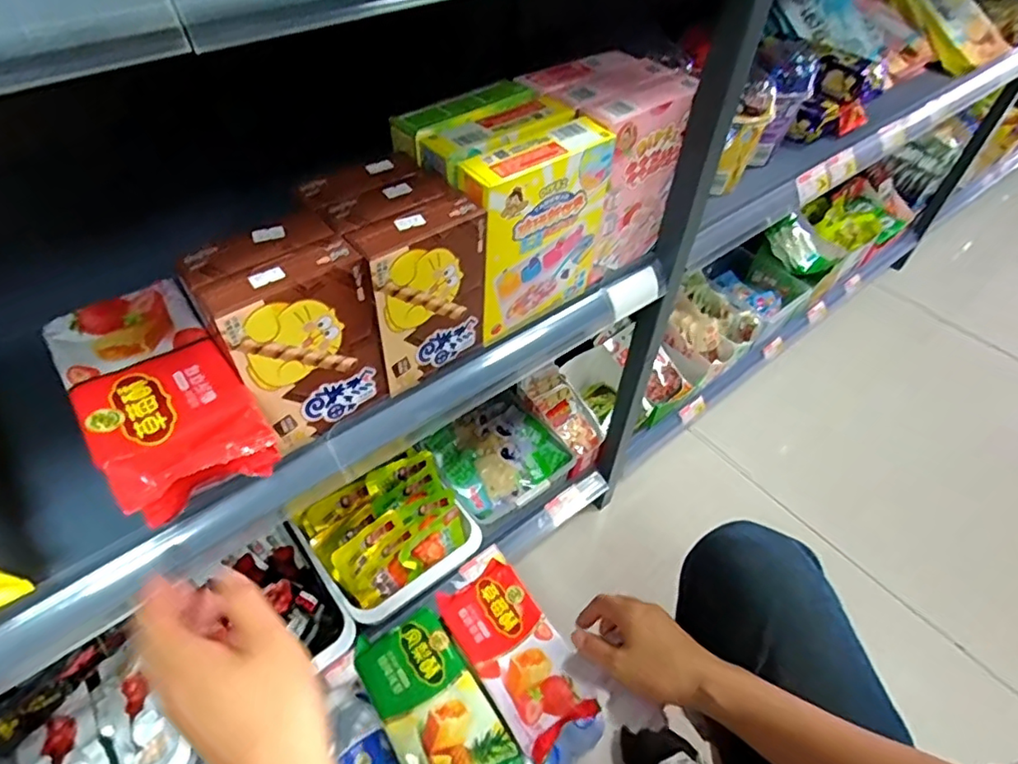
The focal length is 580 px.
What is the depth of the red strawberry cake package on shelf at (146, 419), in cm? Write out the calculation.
Endpoints: (83, 307), (181, 512)
True size ≈ 17.0 cm
Apparent size = √((181 − 83)² + (512 − 307)²) = 227 px
Distance = focal length × true size / apparent size = 580 × 17.0 / 227 = 43.4 cm
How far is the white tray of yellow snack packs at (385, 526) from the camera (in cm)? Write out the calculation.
Endpoints: (326, 572), (453, 492)
True size ≈ 21.2 cm
Apparent size = √((453 − 326)² + (572 − 492)²) = 150 px
Distance = focal length × true size / apparent size = 580 × 21.2 / 150 = 82.0 cm
